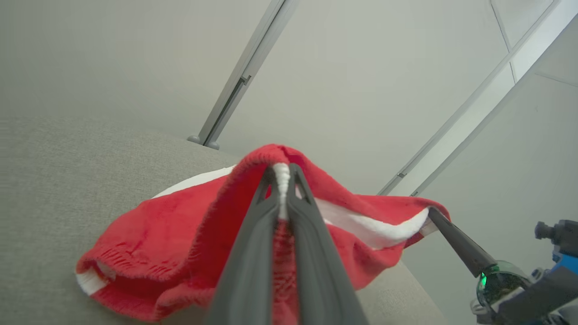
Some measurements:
[INFO] distance from camera to the point at (359,81) (cm): 84.9
[INFO] distance from camera to the point at (170,306) (cm): 15.8
[INFO] distance from camera to the point at (53,296) (cm): 14.7
[INFO] distance from camera to the point at (477,71) (cm): 100.7
[INFO] distance from camera to the point at (234,151) (cm): 82.7
